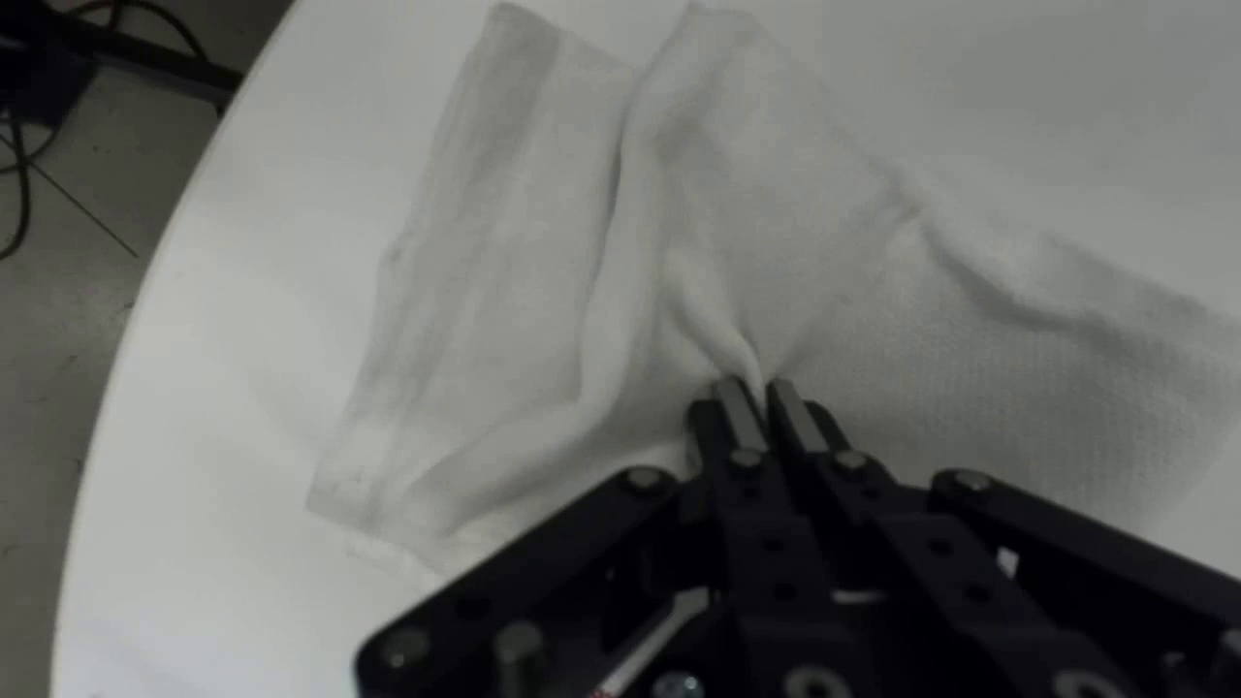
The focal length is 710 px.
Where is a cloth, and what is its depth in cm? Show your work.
Position in the image: (665, 238)
Edges: (378, 288), (1193, 301)
Span in pixels = sqrt((1193 - 378)^2 + (301 - 288)^2) = 815 px
True span: about 19.2 cm
Depth = focal length * true span / span in pixels = 710 * 19.2 / 815 = 16.7 cm
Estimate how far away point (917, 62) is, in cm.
16.4
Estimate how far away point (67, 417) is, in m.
1.14
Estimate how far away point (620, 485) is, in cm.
12.0
